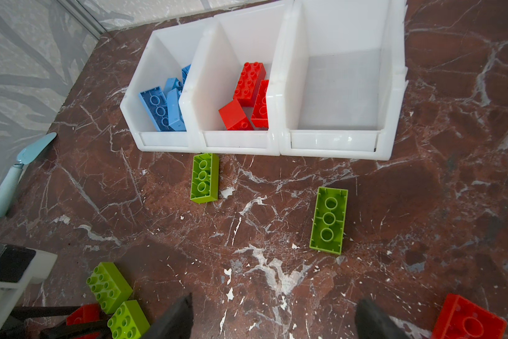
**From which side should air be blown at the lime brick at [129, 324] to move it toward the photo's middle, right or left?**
Left.

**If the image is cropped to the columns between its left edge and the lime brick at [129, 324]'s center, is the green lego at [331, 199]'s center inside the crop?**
No.

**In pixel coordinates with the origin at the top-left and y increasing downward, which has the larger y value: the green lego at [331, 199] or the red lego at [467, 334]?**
The red lego.

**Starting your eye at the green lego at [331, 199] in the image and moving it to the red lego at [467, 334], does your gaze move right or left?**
Right.

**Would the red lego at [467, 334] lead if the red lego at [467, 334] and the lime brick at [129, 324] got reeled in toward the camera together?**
Yes.

